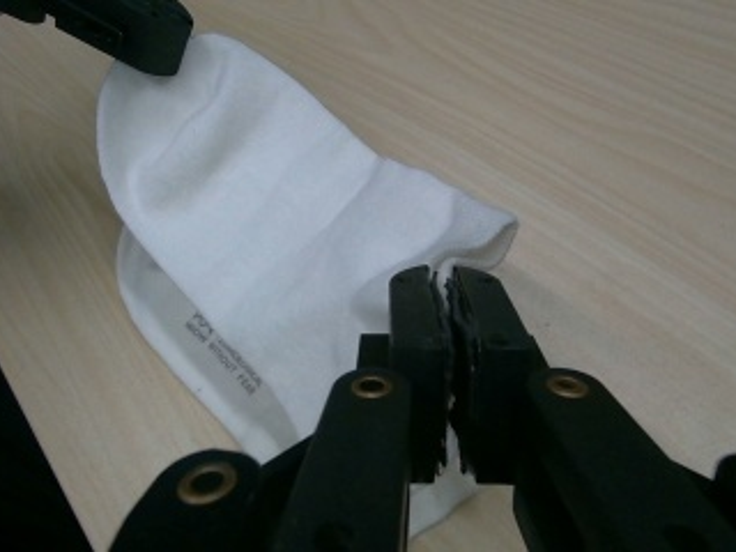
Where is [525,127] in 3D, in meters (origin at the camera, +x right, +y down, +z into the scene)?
(0.074, -0.070, 0.231)

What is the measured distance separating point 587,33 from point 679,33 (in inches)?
1.76

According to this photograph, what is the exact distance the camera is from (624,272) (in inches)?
7.34

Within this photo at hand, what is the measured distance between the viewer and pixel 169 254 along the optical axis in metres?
0.187

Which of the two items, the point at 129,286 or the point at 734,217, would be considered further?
the point at 129,286

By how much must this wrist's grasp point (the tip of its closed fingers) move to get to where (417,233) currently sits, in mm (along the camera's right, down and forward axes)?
(0, -22, 44)

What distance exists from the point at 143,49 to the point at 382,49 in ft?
0.453

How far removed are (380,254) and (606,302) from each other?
0.292 feet

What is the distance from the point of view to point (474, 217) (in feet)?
0.492

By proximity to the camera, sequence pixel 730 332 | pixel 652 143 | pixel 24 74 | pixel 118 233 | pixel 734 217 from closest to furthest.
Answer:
pixel 730 332, pixel 734 217, pixel 652 143, pixel 118 233, pixel 24 74

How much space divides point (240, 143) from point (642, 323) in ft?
0.537

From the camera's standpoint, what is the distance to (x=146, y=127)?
0.192 metres

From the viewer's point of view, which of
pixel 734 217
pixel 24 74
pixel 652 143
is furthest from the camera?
pixel 24 74

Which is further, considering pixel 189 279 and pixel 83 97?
pixel 83 97

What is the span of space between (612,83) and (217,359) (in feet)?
0.722

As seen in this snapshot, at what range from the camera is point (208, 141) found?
0.190 metres

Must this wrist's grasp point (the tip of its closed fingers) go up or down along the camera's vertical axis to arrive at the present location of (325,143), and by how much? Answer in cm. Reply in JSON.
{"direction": "up", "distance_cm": 5.9}

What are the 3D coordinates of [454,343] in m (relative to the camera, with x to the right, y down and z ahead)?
(0.016, 0.013, 0.091)

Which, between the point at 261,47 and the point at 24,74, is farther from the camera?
the point at 24,74

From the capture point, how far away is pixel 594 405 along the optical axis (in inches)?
2.61

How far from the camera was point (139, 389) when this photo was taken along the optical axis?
0.654ft

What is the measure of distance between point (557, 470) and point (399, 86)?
0.770ft

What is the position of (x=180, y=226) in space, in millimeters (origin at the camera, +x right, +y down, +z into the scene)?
(-69, -18, 189)

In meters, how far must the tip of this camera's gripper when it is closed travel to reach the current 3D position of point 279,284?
0.081

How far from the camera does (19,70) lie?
32.6cm

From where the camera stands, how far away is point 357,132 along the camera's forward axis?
9.76 inches

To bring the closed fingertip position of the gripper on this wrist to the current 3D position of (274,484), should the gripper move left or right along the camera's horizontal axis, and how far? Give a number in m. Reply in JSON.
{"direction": "left", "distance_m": 0.027}
